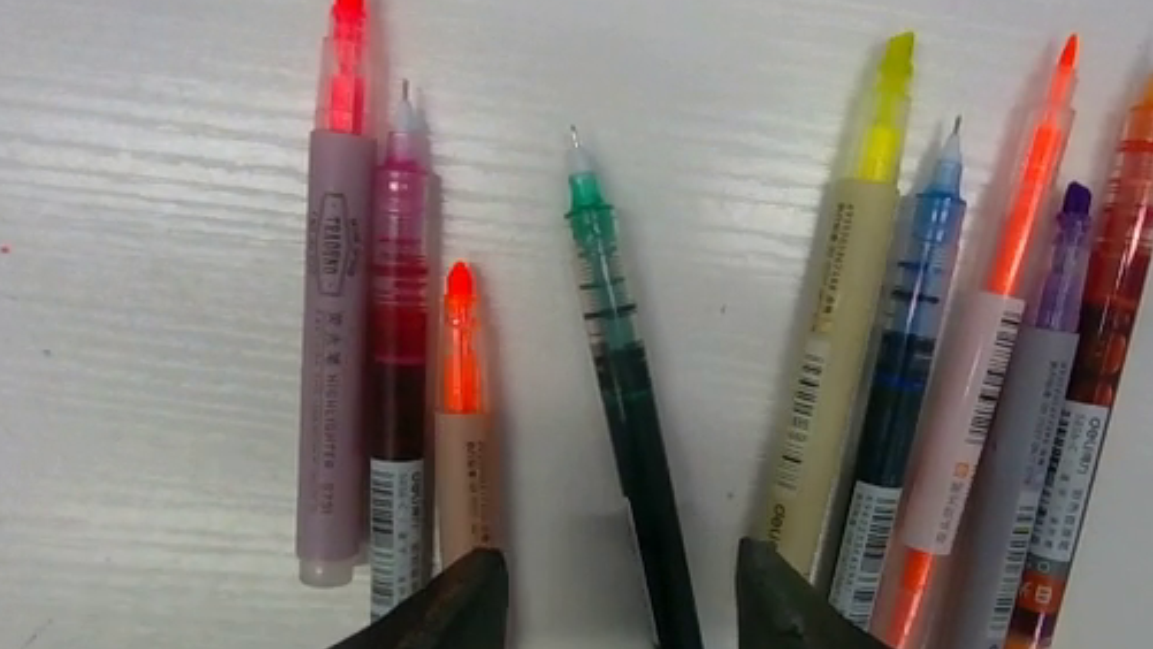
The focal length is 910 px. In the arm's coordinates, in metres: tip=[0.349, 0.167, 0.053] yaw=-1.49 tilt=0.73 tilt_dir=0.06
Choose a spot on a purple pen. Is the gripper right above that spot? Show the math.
Purple pen: at (1022, 436)
Where the gripper would land: (621, 535)
Error right in the image ≈ 0.073 m
Error up in the image ≈ 0.018 m
Image right, in the arm's axes = (cos(yaw), sin(yaw)) = (cos(-1.49), sin(-1.49)) = (0.081, -0.997)
Image up, in the arm's axes = (-sin(yaw), cos(yaw)) = (0.997, 0.081)
Move = error right × image right + error up × image up = 0.073 × (0.081, -0.997) + 0.018 × (0.997, 0.081) = (0.024, -0.071) m
New position = tip + move = (0.349, 0.167) + (0.024, -0.071) = (0.373, 0.096) m
Length of the move = √(0.024² + (-0.071)²) = 0.075 m
Lined up (within 0.02 m)? 0.075 ≥ 0.02, so no
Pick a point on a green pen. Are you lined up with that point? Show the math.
Green pen: at (608, 304)
Where the gripper would land: (621, 535)
Error right in the image ≈ -0.002 m
Error up in the image ≈ 0.042 m
Image right, in the arm's axes = (cos(yaw), sin(yaw)) = (cos(-1.49), sin(-1.49)) = (0.081, -0.997)
Image up, in the arm's axes = (-sin(yaw), cos(yaw)) = (0.997, 0.081)
Move = error right × image right + error up × image up = -0.002 × (0.081, -0.997) + 0.042 × (0.997, 0.081) = (0.042, 0.005) m
New position = tip + move = (0.349, 0.167) + (0.042, 0.005) = (0.391, 0.172) m
Length of the move = √(0.042² + 0.005²) = 0.042 m
Lined up (within 0.02 m)? 0.042 ≥ 0.02, so no
